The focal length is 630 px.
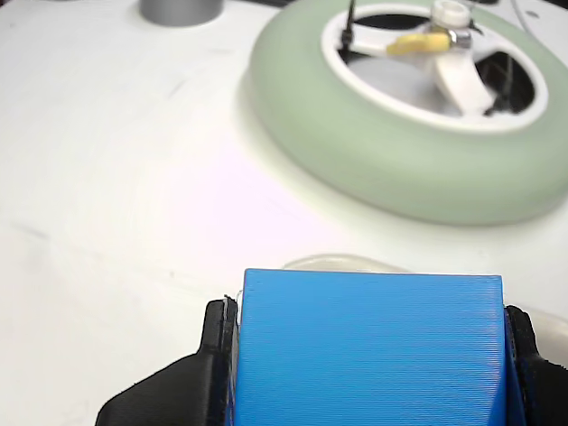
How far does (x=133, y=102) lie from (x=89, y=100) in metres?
0.041

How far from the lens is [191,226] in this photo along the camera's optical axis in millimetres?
420

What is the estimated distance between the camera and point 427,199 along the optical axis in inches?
15.69

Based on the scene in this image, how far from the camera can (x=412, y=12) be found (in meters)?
0.528

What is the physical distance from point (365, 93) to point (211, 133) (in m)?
0.137

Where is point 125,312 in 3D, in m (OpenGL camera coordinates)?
(-0.097, -0.061, -0.365)

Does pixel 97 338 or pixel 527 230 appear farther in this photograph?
pixel 527 230

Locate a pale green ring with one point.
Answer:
(402, 132)

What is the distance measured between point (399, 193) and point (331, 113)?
2.80 inches

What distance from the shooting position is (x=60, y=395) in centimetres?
31.9

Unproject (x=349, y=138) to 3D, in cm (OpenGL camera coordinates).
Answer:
(4.3, 4.9, -40.7)

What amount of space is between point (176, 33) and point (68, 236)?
285 millimetres

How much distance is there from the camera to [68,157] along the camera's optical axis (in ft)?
1.511

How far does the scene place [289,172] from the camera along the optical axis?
0.465 m

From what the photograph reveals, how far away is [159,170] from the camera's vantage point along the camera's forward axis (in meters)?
0.457

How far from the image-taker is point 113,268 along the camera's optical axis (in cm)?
38.8

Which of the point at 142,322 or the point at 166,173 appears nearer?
the point at 142,322

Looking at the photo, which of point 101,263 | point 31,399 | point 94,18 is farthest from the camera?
point 94,18
